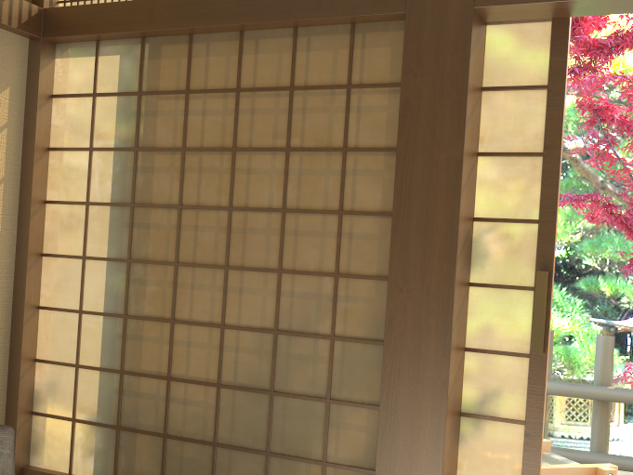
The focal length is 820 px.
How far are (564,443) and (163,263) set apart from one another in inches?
252

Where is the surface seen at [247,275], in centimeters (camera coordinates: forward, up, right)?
(344, -16, -29)

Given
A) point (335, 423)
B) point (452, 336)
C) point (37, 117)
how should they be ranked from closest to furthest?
point (452, 336) → point (335, 423) → point (37, 117)

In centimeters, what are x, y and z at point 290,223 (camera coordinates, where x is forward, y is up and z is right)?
(337, 6, -11)

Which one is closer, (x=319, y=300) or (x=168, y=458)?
(x=319, y=300)

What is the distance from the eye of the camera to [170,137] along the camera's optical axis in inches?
144

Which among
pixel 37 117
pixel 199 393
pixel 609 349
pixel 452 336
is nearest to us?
pixel 452 336

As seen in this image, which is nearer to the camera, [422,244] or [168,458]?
[422,244]

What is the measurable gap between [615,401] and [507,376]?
252 centimetres

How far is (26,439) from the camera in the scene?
3877mm

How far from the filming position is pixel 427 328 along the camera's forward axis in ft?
9.83

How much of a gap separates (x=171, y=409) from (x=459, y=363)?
1.30 metres

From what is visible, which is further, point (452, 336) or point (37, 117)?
point (37, 117)

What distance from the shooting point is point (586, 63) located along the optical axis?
20.0 feet

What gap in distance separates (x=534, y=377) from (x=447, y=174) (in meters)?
0.82

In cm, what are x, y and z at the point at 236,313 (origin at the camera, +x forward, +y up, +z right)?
(346, -32, -33)

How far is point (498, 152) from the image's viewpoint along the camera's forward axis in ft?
10.2

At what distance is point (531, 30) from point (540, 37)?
0.16 feet

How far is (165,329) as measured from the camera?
3.60 metres

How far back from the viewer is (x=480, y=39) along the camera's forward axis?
310 cm

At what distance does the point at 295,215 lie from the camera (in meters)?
3.36

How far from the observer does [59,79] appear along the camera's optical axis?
12.9 ft

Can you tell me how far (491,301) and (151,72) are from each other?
1.81 m
